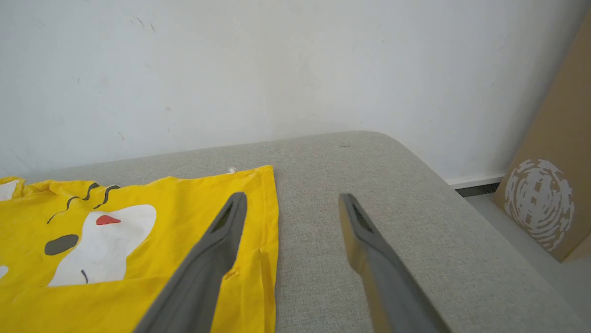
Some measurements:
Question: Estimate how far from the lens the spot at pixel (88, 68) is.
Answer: It's about 460mm away.

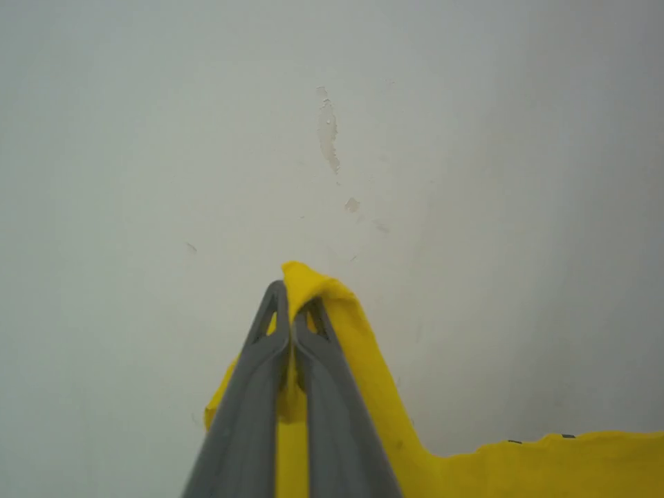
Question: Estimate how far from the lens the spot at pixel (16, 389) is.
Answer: It's about 340mm away.

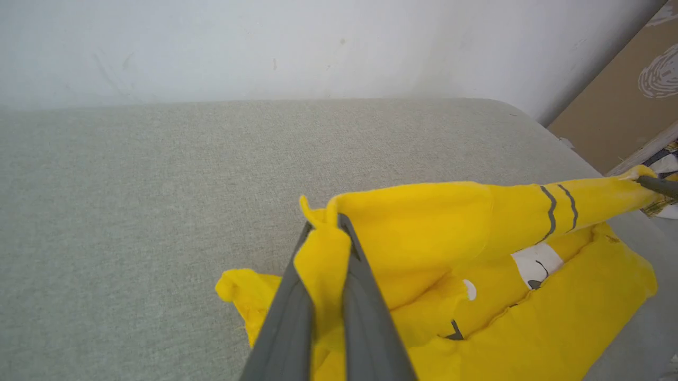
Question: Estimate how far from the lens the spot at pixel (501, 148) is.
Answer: It's about 377mm away.

